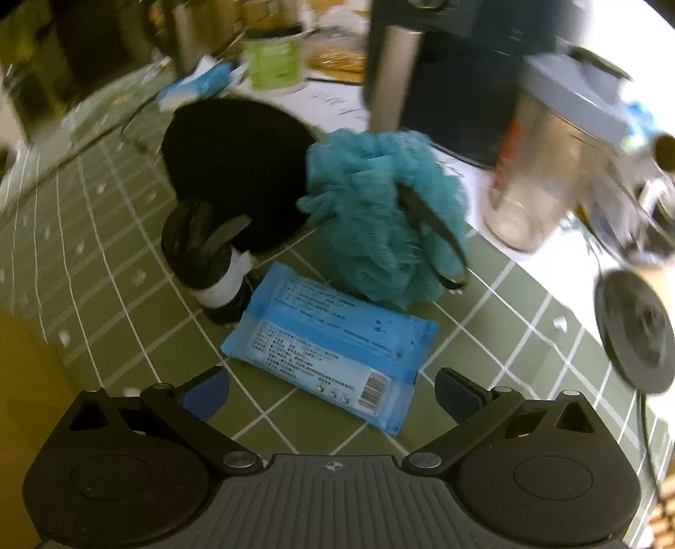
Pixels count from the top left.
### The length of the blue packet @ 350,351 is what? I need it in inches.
~4.6 inches.

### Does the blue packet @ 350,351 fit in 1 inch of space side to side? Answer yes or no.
No.

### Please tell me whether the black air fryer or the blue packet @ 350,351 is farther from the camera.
The black air fryer.

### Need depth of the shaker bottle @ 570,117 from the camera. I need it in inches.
~4.9 inches.

